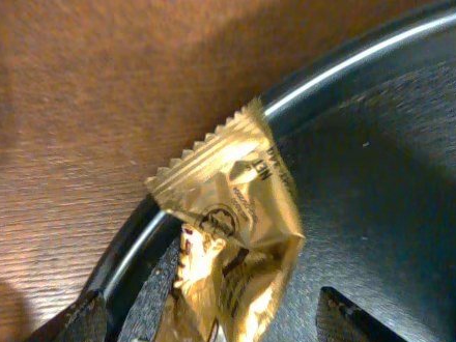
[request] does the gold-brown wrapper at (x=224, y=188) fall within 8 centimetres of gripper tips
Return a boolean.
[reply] True
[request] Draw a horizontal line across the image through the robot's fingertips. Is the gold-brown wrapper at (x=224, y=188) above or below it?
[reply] Above
